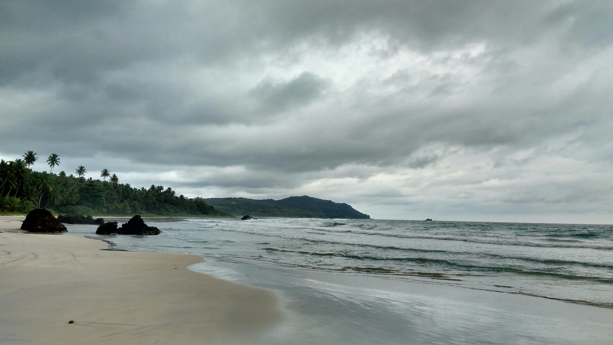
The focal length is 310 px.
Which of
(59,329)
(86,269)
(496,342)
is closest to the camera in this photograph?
(59,329)

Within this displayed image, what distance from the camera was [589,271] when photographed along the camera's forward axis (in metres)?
12.3

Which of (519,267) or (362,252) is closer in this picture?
(519,267)

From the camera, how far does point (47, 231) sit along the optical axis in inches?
920

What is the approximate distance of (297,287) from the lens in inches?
327

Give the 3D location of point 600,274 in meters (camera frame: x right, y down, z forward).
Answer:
(11.09, 3.85, 11.72)

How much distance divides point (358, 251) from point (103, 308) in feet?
48.9

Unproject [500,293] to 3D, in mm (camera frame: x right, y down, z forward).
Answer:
(5456, 3411, 8750)

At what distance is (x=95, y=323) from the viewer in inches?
177

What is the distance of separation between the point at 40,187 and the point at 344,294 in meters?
88.1

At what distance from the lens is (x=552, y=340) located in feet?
17.0

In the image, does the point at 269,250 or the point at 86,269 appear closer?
the point at 86,269

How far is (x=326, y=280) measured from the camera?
981cm

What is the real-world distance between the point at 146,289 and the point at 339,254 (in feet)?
38.5

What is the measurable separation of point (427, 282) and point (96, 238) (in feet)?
72.6

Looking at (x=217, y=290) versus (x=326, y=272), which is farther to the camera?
(x=326, y=272)

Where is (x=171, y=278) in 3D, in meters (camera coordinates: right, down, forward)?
(-3.67, 2.87, 8.42)

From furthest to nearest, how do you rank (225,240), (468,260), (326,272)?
(225,240), (468,260), (326,272)

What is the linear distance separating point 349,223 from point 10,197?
6332 cm

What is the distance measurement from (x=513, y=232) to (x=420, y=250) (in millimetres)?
27062

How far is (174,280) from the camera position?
807cm

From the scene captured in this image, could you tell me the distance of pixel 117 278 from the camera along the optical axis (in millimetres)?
7812

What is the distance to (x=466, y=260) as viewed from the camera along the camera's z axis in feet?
49.5
